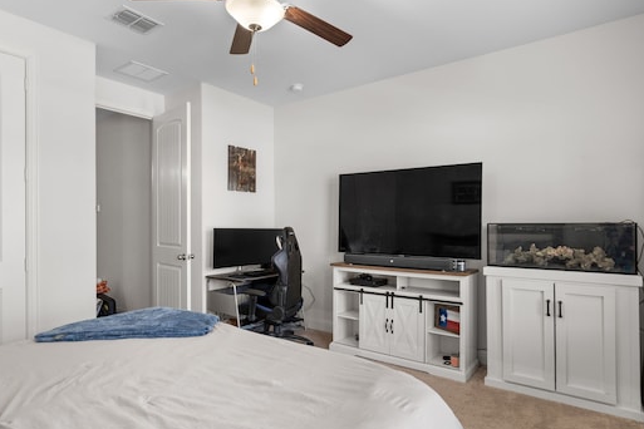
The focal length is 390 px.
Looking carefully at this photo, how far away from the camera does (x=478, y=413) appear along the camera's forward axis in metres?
2.43

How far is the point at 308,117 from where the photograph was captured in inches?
177

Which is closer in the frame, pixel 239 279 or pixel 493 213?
pixel 493 213

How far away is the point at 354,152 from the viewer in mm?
4119

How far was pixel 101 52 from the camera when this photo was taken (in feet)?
10.8

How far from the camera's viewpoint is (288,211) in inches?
184

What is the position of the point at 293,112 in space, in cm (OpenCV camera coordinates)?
(-34, -121, 463)

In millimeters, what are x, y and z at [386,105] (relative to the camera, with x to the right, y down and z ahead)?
(647, -1088, 3906)

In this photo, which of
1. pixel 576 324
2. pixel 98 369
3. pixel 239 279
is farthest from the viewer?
pixel 239 279

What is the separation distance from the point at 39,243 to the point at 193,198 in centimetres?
143

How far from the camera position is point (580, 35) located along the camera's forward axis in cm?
289

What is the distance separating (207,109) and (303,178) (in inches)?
49.5

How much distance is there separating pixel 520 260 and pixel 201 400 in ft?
7.96

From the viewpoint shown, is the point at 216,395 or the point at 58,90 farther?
the point at 58,90

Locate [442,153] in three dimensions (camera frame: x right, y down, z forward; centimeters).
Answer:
(111, -56, 353)

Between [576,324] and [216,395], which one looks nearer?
[216,395]

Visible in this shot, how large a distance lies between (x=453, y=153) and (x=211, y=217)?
8.14ft

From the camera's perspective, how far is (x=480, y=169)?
10.2 ft

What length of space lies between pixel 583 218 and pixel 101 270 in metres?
5.41

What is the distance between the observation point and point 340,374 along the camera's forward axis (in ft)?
4.66

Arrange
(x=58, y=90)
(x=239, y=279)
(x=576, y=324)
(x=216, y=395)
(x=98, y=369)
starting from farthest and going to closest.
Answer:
1. (x=239, y=279)
2. (x=58, y=90)
3. (x=576, y=324)
4. (x=98, y=369)
5. (x=216, y=395)

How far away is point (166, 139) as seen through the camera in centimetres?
389

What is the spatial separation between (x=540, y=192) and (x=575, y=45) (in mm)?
1125
